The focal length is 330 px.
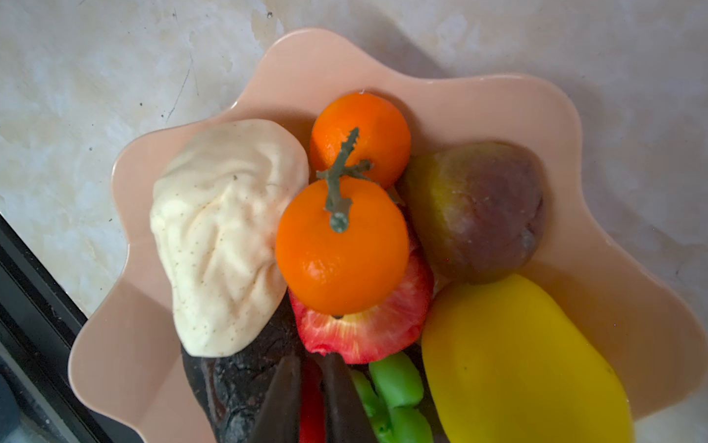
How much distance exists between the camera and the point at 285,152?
123mm

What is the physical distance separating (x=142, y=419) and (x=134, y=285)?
0.06m

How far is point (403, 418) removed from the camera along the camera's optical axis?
14.7 centimetres

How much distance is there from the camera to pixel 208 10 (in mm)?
190

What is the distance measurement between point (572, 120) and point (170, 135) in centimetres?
16.3

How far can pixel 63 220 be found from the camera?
0.21 m

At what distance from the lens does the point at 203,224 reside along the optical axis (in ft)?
0.35

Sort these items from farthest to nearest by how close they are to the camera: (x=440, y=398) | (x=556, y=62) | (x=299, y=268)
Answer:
(x=556, y=62) > (x=440, y=398) > (x=299, y=268)

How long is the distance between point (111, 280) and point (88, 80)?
0.431 feet

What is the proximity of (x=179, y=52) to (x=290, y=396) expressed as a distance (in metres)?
0.21

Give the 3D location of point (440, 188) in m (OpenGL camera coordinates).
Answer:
(0.031, 0.012, -0.127)

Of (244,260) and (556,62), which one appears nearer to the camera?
(244,260)

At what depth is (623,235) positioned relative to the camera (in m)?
0.20

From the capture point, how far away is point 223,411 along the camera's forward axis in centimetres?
13.0

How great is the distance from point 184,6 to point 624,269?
0.26 meters

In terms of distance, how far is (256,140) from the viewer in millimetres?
123

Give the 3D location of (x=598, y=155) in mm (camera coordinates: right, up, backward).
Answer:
(130, 35, -196)

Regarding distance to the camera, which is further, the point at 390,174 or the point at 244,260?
the point at 390,174

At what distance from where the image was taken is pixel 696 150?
19.5cm

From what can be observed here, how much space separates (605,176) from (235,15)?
231 millimetres

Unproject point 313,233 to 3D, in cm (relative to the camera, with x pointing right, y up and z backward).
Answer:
(-1.3, -0.3, -10.1)

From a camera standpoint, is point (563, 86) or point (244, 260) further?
point (563, 86)

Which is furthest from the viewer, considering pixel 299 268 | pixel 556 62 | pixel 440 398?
pixel 556 62
